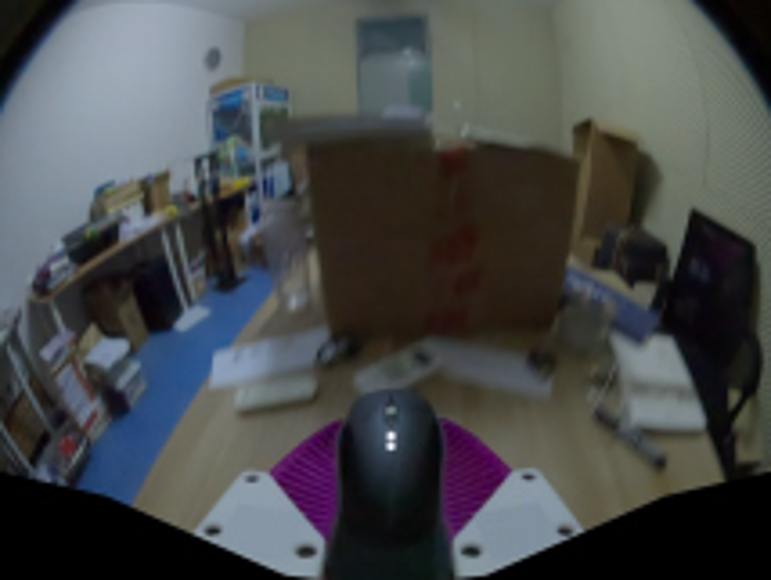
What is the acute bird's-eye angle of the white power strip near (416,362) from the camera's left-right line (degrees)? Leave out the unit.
33
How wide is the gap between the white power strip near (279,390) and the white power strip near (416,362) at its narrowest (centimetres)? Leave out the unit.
5.2
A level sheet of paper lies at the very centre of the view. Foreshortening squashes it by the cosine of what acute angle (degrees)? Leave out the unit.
62
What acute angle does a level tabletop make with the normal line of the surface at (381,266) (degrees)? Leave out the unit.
0
